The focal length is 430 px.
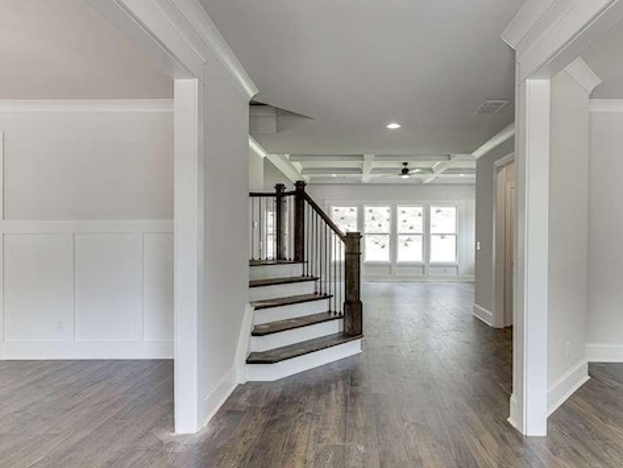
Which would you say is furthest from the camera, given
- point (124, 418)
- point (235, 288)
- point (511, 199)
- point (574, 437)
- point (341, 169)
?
point (341, 169)

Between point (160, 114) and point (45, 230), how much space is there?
5.39 ft

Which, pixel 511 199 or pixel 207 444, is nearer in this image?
pixel 207 444

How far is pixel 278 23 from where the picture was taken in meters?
2.78

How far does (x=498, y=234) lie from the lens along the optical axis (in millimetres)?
5977

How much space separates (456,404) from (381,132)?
11.4ft

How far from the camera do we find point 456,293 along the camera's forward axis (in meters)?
9.23

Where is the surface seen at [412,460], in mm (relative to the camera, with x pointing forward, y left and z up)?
(2349, -569, -1266)

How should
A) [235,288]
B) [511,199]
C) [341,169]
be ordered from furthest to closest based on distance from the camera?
1. [341,169]
2. [511,199]
3. [235,288]

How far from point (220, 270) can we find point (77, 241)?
2146 millimetres

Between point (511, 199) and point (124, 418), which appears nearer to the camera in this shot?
point (124, 418)

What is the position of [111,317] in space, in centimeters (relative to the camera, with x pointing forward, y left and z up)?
(451, 200, -84)

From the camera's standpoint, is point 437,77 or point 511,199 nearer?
point 437,77

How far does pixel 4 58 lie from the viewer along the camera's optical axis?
11.4ft

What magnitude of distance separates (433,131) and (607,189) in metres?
2.07

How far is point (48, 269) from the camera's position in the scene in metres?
4.55

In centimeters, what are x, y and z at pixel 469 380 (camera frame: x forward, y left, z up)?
(365, -139, -128)

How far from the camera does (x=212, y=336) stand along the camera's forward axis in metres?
3.09

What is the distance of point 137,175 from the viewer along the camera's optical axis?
4.56 m

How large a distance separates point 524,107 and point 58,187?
4.38 meters

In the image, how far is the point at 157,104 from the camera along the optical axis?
451cm

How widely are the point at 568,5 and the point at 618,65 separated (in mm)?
1430

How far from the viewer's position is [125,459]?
2.48 meters
